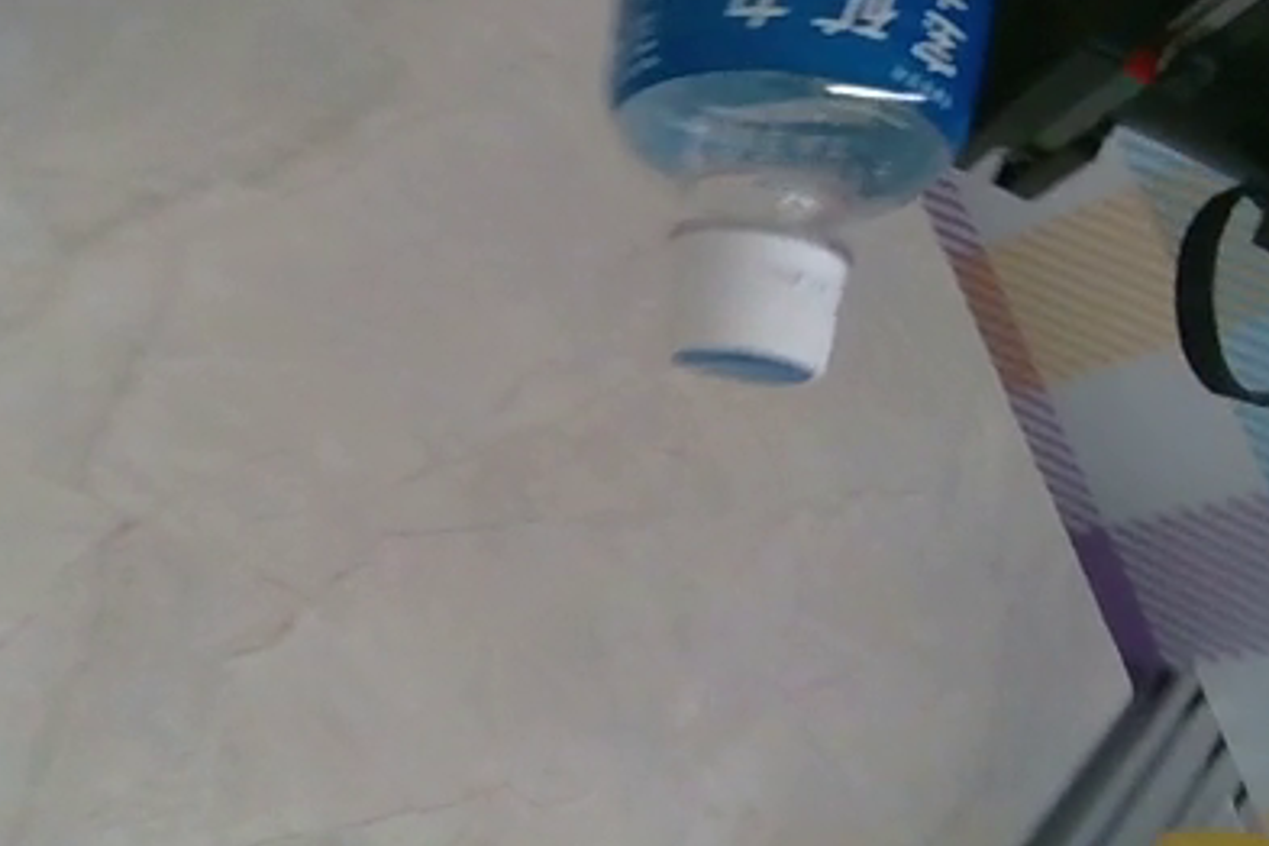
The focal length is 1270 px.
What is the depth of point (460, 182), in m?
0.452
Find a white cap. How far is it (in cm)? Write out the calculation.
Pixel: (763, 308)
Endpoints: (677, 295), (838, 313)
Span in the image = √((838 − 677)² + (313 − 295)²) = 162 px
True span ≈ 2.7 cm
Distance = focal length × true span ÷ span in the image = 1270 × 2.7 ÷ 162 = 21.2 cm
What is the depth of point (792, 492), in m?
0.522
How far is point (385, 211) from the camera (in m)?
0.426
